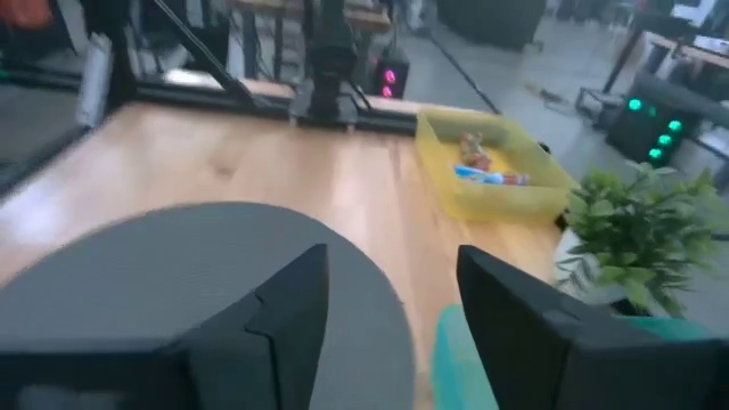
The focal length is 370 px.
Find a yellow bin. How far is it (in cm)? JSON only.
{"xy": [530, 204], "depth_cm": 50.6}
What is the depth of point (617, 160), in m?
2.937
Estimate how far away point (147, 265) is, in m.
0.368
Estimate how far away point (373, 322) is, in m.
0.355
